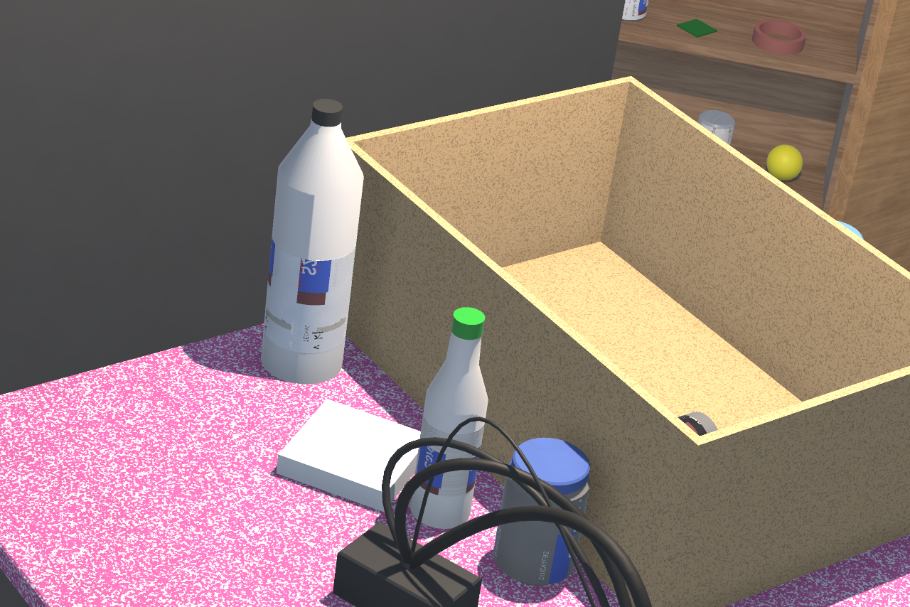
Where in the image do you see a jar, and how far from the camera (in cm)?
[540,541], 210.2 cm

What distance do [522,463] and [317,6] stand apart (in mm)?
807

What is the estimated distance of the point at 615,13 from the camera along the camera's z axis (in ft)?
9.792

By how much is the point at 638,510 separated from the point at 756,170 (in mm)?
511

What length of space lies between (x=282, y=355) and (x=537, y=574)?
0.405 m

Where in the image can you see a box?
(349, 454)

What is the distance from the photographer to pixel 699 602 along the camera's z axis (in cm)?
211.6

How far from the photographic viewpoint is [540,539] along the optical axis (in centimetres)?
210.0

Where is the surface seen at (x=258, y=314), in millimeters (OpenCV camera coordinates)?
(-253, 14, 2881)

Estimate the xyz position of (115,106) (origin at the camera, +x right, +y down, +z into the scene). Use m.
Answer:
(-0.391, -0.227, 2.575)

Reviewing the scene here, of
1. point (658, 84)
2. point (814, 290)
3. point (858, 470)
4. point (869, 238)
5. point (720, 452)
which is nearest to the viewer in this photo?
point (720, 452)

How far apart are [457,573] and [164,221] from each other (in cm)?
81.8

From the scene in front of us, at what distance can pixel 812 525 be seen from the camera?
2.162 meters

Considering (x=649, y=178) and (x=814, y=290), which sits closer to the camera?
(x=814, y=290)

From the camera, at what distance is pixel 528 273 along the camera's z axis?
2611mm

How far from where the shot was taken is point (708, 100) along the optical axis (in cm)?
417.2

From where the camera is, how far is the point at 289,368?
2.363 meters

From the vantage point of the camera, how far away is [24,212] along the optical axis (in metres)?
2.576
